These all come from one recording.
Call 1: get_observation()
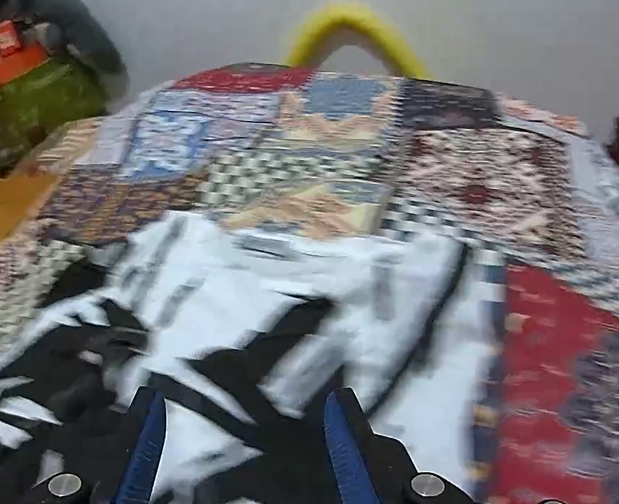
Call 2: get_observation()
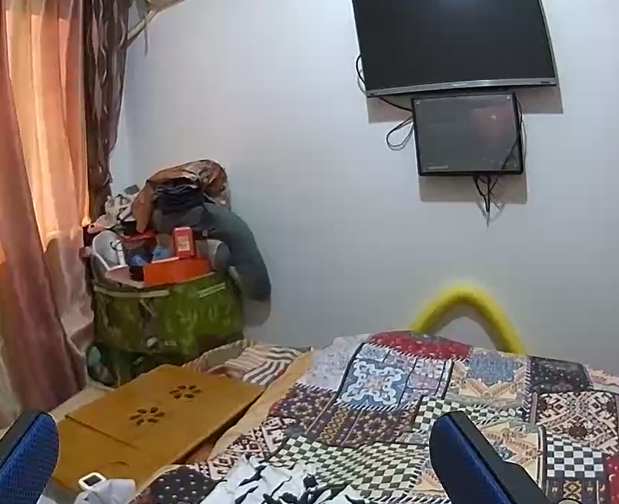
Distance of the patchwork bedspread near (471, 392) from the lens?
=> The patchwork bedspread near (471, 392) appears at a camera distance of 83.2 cm.
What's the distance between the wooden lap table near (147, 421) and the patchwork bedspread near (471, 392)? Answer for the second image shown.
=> The actual distance between the wooden lap table near (147, 421) and the patchwork bedspread near (471, 392) is close to 67.9 cm.
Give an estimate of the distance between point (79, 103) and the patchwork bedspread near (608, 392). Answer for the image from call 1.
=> The direct distance between point (79, 103) and the patchwork bedspread near (608, 392) works out to 175.6 cm.
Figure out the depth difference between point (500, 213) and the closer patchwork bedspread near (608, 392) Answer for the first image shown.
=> Subtracting the depth of the patchwork bedspread near (608, 392) from that of point (500, 213) gives 23.0 cm.
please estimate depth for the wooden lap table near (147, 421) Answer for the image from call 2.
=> The wooden lap table near (147, 421) lies at roughly 84.5 cm from the camera.
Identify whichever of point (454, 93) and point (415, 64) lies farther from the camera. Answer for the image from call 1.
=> Of point (454, 93) and point (415, 64), the more remote from the camera is point (415, 64).
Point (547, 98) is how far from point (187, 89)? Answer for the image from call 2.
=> The 3D distance between point (187, 89) and point (547, 98) comes to 163.5 cm.
